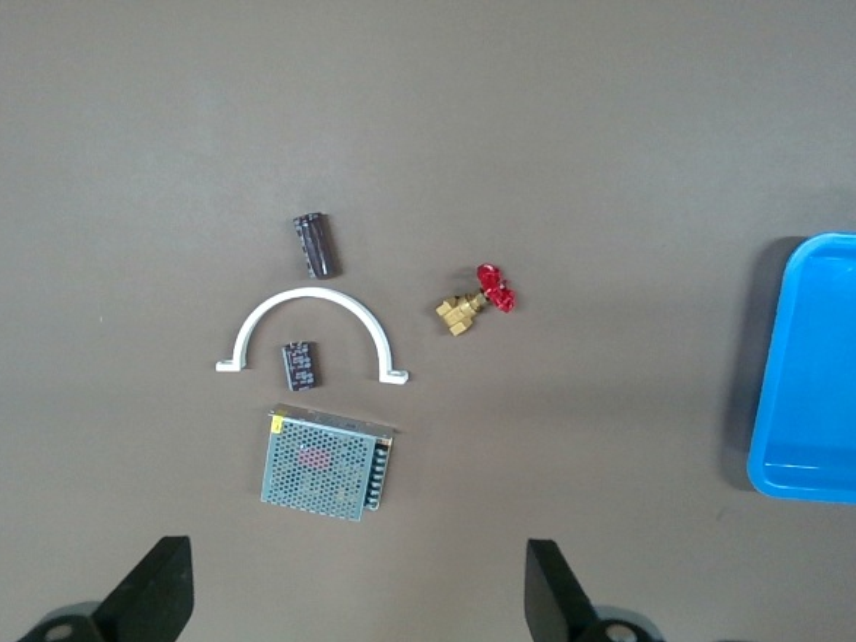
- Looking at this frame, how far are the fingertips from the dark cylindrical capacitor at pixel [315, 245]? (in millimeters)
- 431 millimeters.
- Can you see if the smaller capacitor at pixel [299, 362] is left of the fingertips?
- Yes.
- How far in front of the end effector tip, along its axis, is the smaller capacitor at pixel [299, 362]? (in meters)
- 0.418 meters.
